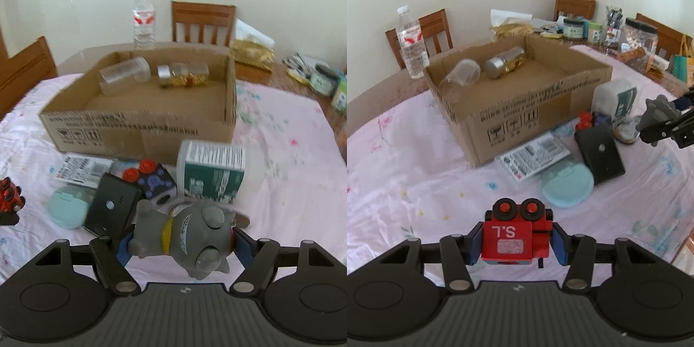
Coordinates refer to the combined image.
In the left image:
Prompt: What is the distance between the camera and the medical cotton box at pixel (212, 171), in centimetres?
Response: about 17.7 cm

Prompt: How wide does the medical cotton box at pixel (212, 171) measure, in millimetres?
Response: about 82 mm

